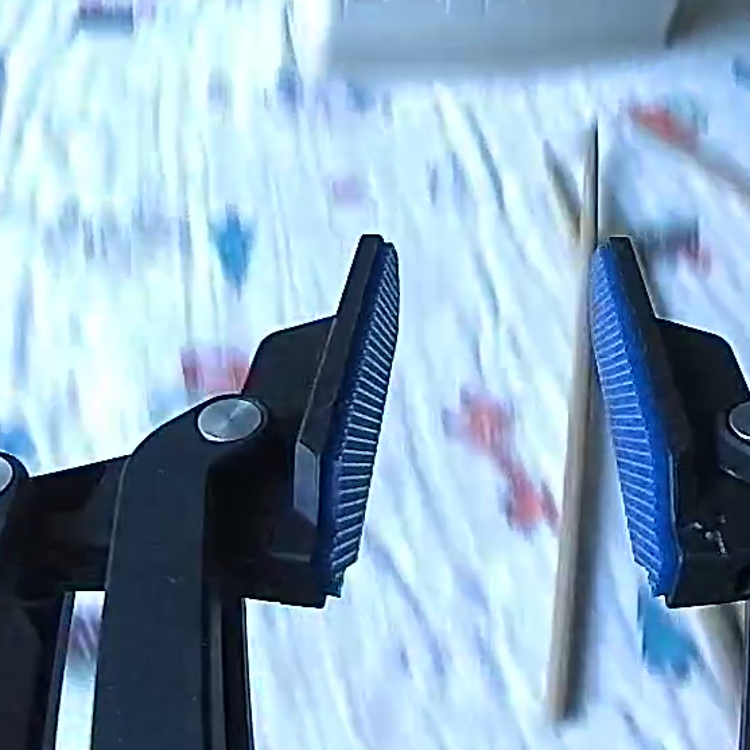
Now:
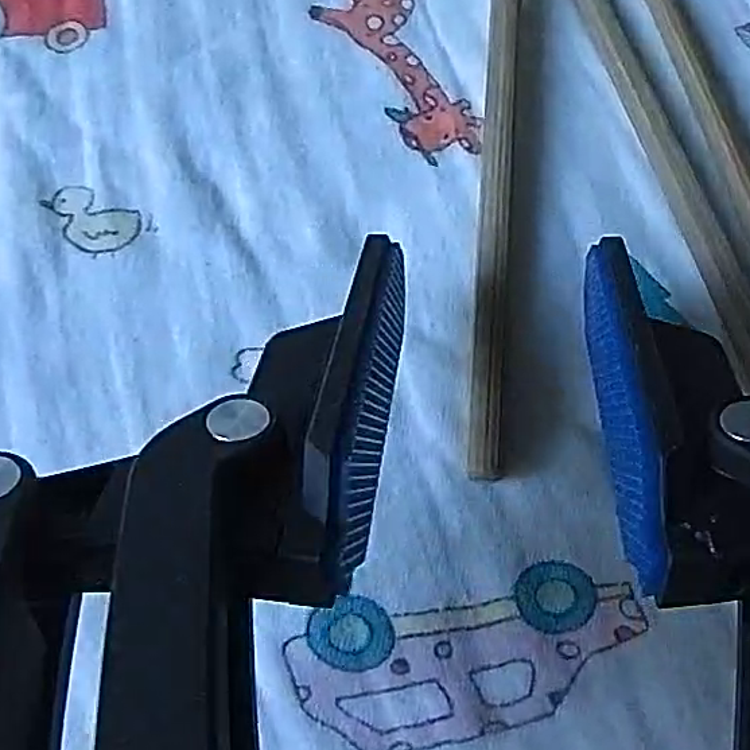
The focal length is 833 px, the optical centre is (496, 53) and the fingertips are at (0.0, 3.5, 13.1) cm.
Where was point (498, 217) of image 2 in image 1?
[569, 562]
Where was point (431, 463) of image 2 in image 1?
[523, 714]
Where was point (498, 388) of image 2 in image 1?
[565, 671]
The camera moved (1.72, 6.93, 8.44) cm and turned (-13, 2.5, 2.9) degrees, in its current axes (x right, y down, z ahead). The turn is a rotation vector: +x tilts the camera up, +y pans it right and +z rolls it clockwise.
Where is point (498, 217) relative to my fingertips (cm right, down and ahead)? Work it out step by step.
Match in image 1: (569, 562)
Lens distortion: too large to triangulate
Depth ≈ 15.3 cm
Right of the camera = (x − centre x) × depth / focal length = (498 − 496) × 15.3 / 833 = 0.0 cm
Down from the camera = (y − centre y) × depth / focal length = (217 − 53) × 15.3 / 833 = 3.0 cm
Offset = (right, down, depth) − fingertips = (0.0, 3.0, 15.3) − (0.0, 3.5, 13.1) = (0.0, -0.5, 2.2) cm
If I closed now, would that point be between the fingertips? no
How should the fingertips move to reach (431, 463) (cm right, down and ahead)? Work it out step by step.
Match in image 1: (523, 714)
Lens distortion: too large to triangulate
Depth ≈ 12.2 cm
Right of the camera ≈ -1.0 cm
Down from the camera ≈ 6.6 cm
Offset = (right, down, depth) − fingertips = (-1.0, 6.6, 12.2) − (0.0, 3.5, 13.1) = (-1.0, 3.1, -0.9) cm
If I closed now, would that point be between the fingertips? no
